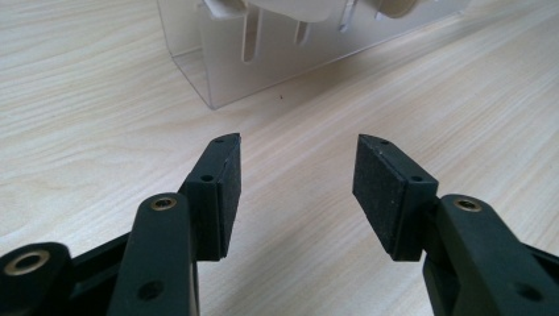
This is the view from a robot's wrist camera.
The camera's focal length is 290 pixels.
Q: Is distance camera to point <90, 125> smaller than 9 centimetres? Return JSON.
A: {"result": false}
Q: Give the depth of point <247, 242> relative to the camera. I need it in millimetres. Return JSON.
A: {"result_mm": 138}
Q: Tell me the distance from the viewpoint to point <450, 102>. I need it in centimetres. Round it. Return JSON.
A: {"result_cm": 22}
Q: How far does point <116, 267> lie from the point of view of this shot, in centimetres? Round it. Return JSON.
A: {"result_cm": 7}
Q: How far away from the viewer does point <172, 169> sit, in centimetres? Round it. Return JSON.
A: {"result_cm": 16}
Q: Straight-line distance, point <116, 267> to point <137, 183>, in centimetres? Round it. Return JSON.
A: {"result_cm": 9}
